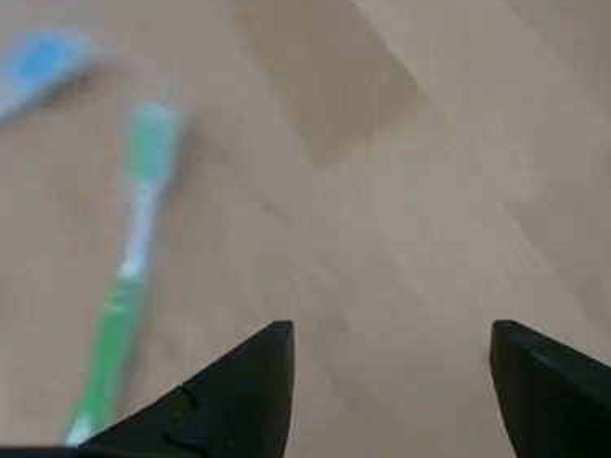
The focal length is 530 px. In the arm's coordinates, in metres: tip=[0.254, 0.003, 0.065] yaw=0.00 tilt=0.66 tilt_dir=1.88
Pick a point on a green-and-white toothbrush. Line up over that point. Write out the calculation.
Green-and-white toothbrush: at (155, 123)
Going straight down, the gripper lands at: (420, 360)
Error right in the image ≈ -0.101 m
Error up in the image ≈ 0.094 m
Image right, in the arm's axes = (cos(yaw), sin(yaw)) = (cos(0.00), sin(0.00)) = (1.000, 0.000)
Image up, in the arm's axes = (-sin(yaw), cos(yaw)) = (0.000, 1.000)
Move = error right × image right + error up × image up = -0.101 × (1.000, 0.000) + 0.094 × (0.000, 1.000) = (-0.101, 0.094) m
Goal = tip + move = (0.254, 0.003) + (-0.101, 0.094) = (0.153, 0.097) m
Length of the move = √((-0.101)² + 0.094²) = 0.138 m
Lined up before moving (within 0.02 m)? 0.138 ≥ 0.02, so no
